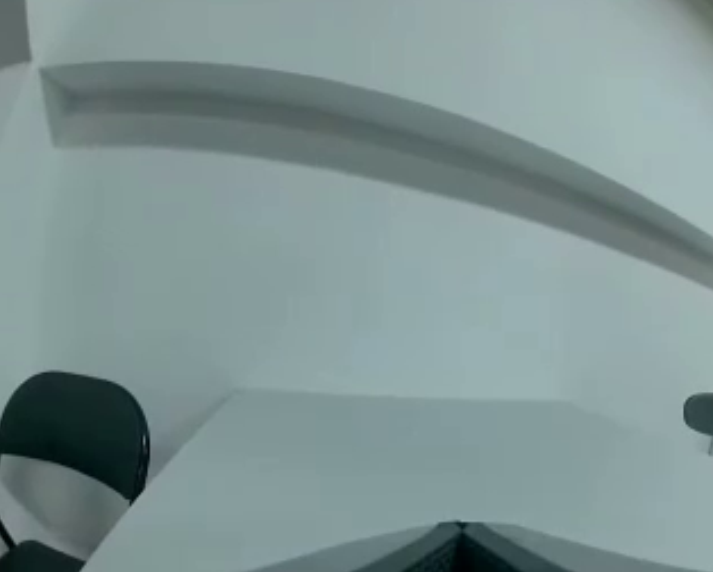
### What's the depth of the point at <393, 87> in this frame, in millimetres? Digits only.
770

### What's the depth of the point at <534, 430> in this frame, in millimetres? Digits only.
608

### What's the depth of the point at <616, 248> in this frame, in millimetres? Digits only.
973

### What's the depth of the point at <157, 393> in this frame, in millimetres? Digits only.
811

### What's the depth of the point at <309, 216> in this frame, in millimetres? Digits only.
877

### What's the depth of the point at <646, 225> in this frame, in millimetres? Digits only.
992

